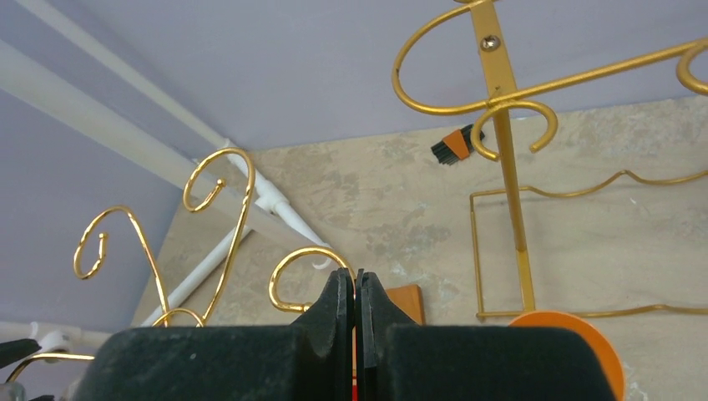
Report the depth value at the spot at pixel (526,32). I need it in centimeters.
Looks like 41.3 cm.

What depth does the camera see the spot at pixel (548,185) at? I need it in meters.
Looks like 0.471 m.

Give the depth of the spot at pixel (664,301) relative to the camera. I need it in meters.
The depth is 0.370 m.

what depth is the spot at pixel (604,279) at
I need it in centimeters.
40.0 cm, roughly.

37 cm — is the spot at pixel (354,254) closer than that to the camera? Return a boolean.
false

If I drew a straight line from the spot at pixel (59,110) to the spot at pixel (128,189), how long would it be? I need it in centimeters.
It's about 55.0 cm.

